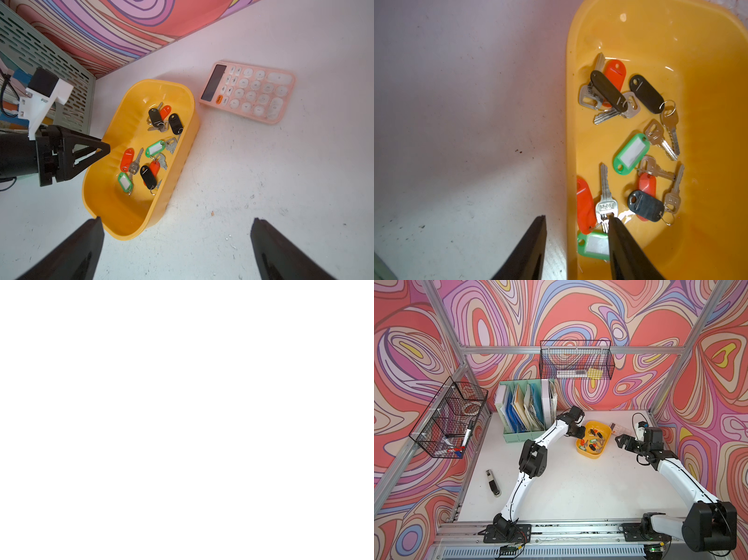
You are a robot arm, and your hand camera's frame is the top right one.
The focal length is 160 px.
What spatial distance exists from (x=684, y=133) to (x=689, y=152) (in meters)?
0.021

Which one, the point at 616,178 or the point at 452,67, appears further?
the point at 616,178

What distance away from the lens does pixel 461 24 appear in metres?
0.141

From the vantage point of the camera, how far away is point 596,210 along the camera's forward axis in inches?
6.03

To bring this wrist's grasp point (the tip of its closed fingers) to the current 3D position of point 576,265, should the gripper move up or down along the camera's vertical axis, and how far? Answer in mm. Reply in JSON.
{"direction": "down", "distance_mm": 18}

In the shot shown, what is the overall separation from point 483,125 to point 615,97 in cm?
12.4

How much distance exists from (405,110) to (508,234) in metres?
0.125

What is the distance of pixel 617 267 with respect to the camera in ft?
0.259

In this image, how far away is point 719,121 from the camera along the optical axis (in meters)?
0.141

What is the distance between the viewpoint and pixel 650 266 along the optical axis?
2.25 inches

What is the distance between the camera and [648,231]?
16.5 cm

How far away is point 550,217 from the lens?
150 mm

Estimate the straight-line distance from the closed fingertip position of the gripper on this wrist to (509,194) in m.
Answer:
0.073

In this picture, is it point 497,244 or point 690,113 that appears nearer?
point 497,244

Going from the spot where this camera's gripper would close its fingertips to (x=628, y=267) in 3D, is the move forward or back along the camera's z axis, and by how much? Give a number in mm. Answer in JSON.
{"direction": "back", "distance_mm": 35}

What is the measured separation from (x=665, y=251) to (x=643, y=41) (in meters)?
0.212

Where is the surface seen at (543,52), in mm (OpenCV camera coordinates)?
(-16, -78, 151)

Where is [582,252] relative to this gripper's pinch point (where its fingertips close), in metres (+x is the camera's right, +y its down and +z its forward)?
(0.012, 0.052, 0.056)

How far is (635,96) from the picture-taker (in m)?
0.164

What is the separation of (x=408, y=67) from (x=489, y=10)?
7.9cm

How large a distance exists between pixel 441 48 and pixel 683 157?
25.9 cm

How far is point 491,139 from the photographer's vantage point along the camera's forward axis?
143 millimetres

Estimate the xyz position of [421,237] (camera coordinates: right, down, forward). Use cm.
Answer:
(-10.8, 7.1, 13.4)

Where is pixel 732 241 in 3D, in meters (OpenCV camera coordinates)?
(0.157, 0.088, 0.129)
